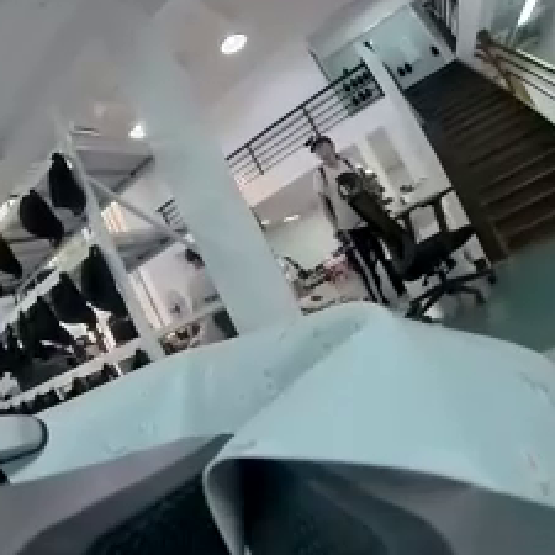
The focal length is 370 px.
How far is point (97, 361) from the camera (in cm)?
150.7
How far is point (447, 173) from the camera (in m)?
2.79
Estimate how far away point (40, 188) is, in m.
1.52
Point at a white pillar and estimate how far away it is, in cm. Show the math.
Position in the image: (247, 279)
Opposite edges: (164, 177), (220, 151)
Apparent span = sqrt((220 - 164)**2 + (177 - 151)**2) = 62 px
Physical span ~ 29.5 cm
Distance from the camera = focal length * physical span / apparent span = 370 * 29.5 / 62 = 176.0 cm
